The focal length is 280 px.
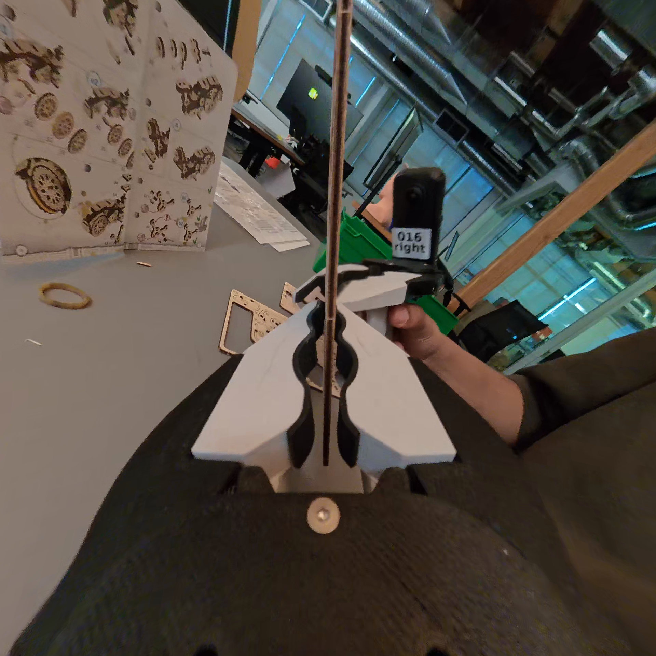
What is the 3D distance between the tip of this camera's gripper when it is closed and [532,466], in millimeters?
322

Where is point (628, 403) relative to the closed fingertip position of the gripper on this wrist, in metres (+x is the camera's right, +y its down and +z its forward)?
(0.305, 0.091, 0.126)

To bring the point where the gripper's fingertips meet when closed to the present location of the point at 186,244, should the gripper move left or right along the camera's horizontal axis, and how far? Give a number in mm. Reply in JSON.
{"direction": "left", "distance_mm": 139}

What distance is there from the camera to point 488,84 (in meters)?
3.615

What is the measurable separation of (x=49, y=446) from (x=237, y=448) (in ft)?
0.341

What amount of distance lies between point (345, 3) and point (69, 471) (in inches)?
6.94

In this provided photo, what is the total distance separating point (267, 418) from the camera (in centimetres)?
7.2

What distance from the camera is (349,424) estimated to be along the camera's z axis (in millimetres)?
72

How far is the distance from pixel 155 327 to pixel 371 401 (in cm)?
17.0

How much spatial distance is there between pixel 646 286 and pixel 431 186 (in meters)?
4.174

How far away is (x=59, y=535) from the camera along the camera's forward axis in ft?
0.319

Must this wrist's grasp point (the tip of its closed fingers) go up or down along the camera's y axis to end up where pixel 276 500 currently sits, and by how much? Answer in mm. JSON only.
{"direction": "down", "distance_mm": 47}

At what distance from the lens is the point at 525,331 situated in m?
1.994

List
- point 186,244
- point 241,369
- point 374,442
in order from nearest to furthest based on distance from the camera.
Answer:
point 374,442, point 241,369, point 186,244

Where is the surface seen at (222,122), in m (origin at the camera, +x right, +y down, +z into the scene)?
(-0.095, -0.184, 0.246)

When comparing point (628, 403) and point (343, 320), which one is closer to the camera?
point (343, 320)

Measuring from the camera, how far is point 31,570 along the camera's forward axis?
0.088 meters

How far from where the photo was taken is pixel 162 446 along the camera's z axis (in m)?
0.066

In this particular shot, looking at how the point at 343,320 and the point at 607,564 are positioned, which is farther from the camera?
the point at 607,564

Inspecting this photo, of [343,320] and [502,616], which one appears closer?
[502,616]

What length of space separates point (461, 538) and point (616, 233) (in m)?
4.845

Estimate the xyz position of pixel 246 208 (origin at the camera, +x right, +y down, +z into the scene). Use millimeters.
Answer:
(-143, -209, 484)

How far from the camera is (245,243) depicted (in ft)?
1.241

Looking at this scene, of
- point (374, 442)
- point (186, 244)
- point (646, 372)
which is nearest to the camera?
point (374, 442)

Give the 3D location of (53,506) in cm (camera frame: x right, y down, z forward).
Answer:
(-10.1, 6.6, 10.1)

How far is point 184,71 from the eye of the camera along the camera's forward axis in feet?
0.656

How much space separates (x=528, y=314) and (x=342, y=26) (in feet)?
8.086
